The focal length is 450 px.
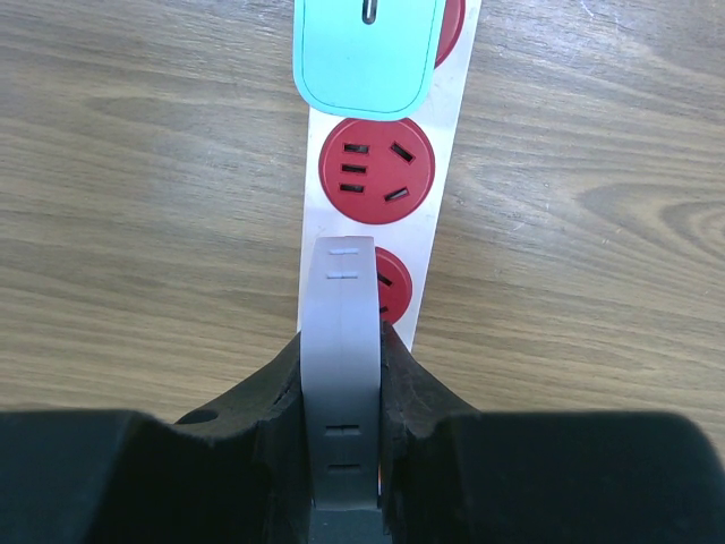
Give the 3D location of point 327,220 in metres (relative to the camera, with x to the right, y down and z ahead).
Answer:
(-0.012, -0.018, 0.151)

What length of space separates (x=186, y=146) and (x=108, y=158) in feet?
0.103

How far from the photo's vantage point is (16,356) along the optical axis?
214mm

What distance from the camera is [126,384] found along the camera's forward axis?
0.729ft

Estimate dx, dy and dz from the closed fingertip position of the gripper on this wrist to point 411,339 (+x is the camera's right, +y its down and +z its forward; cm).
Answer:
(2.4, 0.6, 2.7)

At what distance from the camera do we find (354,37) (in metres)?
0.083

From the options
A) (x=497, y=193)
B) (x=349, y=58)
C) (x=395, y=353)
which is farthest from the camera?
(x=497, y=193)

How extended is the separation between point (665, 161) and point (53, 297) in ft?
0.859

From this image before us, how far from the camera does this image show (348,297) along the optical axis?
10.0 centimetres

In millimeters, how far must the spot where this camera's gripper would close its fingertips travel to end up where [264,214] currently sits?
64

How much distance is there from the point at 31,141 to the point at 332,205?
0.120 m

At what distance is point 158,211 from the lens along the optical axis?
0.589ft

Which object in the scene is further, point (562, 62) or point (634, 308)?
point (634, 308)

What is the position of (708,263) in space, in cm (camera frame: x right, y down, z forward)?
(14.7, -0.5, 19.0)

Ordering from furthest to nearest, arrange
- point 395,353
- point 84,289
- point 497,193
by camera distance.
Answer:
point 84,289
point 497,193
point 395,353

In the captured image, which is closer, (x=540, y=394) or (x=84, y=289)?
(x=84, y=289)

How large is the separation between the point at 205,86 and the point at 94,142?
4.9 centimetres

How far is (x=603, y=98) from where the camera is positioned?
15.9 centimetres

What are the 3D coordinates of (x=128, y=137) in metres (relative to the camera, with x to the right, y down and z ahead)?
(-0.088, -0.051, 0.166)

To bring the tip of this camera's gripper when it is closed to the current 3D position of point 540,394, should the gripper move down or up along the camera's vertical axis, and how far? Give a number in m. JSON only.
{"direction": "down", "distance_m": 0.041}

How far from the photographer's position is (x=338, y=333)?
95 mm

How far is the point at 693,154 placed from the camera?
0.168m

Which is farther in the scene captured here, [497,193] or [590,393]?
[590,393]

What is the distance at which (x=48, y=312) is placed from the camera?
0.663ft

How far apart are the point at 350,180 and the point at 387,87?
0.056 metres

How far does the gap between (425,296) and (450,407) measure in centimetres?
12.1

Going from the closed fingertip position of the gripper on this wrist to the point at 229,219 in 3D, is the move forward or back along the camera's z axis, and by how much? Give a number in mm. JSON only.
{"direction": "forward", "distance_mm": 32}
